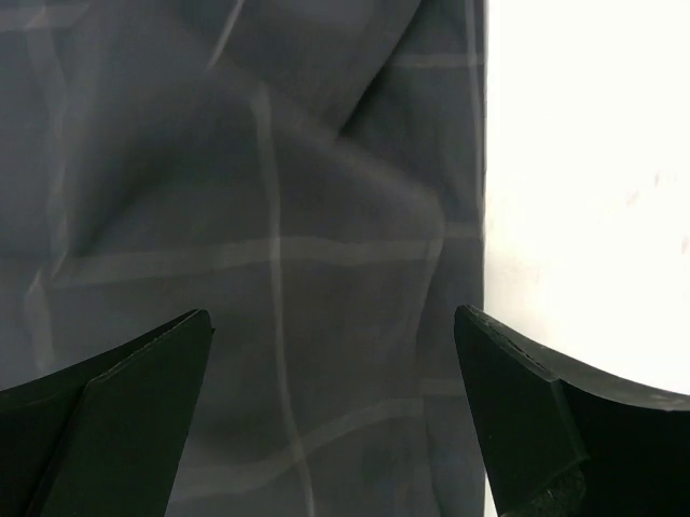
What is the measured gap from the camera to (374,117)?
193 millimetres

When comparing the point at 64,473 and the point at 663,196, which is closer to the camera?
the point at 64,473

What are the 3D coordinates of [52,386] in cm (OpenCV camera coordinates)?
(-5.8, 2.5, 8.3)

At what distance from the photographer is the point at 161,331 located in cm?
12.1

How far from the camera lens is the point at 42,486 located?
6.8 cm

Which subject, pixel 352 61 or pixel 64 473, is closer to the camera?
pixel 64 473

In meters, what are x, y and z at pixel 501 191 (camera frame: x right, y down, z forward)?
(0.076, -0.035, 0.210)

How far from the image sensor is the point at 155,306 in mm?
179

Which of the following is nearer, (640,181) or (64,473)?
(64,473)

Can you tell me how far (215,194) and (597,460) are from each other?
161 millimetres

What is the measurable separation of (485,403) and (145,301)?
139 mm

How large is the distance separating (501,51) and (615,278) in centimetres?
12.2

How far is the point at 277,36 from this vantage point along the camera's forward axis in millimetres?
175

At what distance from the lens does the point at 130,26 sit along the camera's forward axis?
16.6 cm

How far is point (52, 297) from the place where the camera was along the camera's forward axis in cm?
17.5

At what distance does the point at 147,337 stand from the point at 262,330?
0.240 ft

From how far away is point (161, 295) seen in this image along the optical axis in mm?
178
